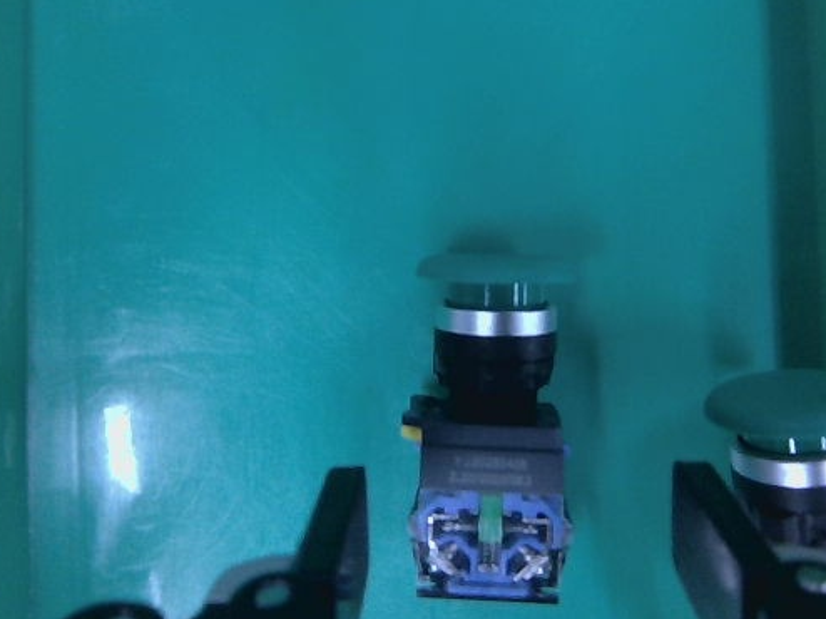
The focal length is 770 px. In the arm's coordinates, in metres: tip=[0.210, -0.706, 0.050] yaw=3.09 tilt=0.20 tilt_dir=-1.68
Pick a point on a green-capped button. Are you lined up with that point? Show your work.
Green-capped button: pixel (489, 464)
Spot straight below the gripper: (513, 491)
Gap right in the picture ~ -0.005 m
Gap up in the picture ~ 0.007 m
Picture right, in the arm's axes = (cos(yaw), sin(yaw)) = (cos(3.09), sin(3.09)) = (-0.999, 0.052)
Picture up, in the arm's axes = (-sin(yaw), cos(yaw)) = (-0.052, -0.999)
Move = gap right * picture right + gap up * picture up = -0.005 * (-0.999, 0.052) + 0.007 * (-0.052, -0.999) = (0.005, -0.007) m
Target = tip + move = (0.210, -0.706) + (0.005, -0.007) = (0.215, -0.713) m
Distance to move = sqrt(0.005**2 + (-0.007)**2) = 0.009 m
Lined up (within 0.02 m)? 0.009 < 0.02, so yes
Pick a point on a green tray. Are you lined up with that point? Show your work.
Green tray: pixel (256, 154)
Spot straight below the gripper: (513, 491)
Gap right in the picture ~ -0.065 m
Gap up in the picture ~ 0.083 m
Picture right, in the arm's axes = (cos(yaw), sin(yaw)) = (cos(3.09), sin(3.09)) = (-0.999, 0.052)
Picture up, in the arm's axes = (-sin(yaw), cos(yaw)) = (-0.052, -0.999)
Move = gap right * picture right + gap up * picture up = -0.065 * (-0.999, 0.052) + 0.083 * (-0.052, -0.999) = (0.061, -0.086) m
Target = tip + move = (0.210, -0.706) + (0.061, -0.086) = (0.271, -0.792) m
Distance to move = sqrt(0.061**2 + (-0.086)**2) = 0.105 m
Lined up (within 0.02 m)? 0.105 >= 0.02, so no
